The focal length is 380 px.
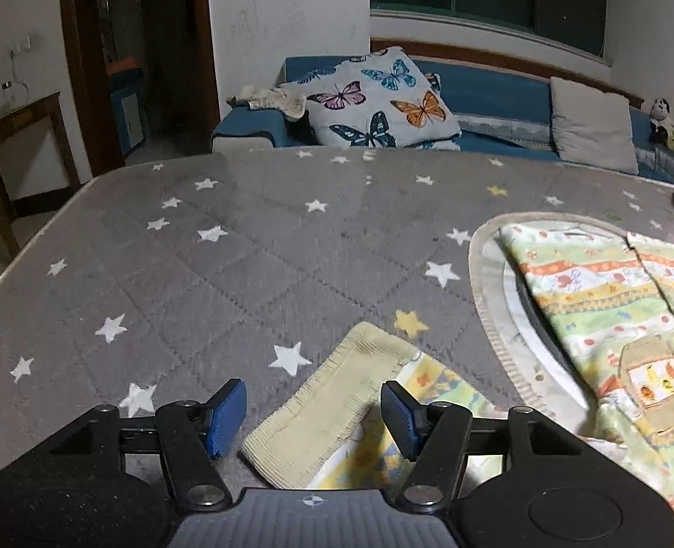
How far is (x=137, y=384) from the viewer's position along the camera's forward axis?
184mm

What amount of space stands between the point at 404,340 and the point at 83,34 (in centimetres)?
233.2

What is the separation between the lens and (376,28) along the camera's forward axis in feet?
6.27

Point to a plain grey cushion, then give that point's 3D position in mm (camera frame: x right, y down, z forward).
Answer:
[588, 125], at (1340, -804, 1537)

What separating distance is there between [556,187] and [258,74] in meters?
1.67

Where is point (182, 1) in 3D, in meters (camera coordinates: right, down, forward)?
(-1.396, -2.617, 2.621)

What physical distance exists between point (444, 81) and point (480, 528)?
1.89m

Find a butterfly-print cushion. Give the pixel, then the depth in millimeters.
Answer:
[382, 105], 1353 millimeters

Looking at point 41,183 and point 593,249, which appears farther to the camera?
point 41,183

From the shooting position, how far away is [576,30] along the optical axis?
2.00 m

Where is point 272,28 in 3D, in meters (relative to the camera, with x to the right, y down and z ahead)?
(-0.295, -1.212, 1.536)

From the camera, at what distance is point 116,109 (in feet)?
7.52

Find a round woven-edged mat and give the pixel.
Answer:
[488,296]

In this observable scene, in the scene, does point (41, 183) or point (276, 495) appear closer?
point (276, 495)

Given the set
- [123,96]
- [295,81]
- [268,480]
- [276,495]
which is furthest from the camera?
[123,96]

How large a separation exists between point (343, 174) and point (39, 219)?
2.42 m

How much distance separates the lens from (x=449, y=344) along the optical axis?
0.701ft

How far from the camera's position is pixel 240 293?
9.80 inches

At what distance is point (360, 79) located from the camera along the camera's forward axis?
1.38m

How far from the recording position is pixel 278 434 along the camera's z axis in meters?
0.16
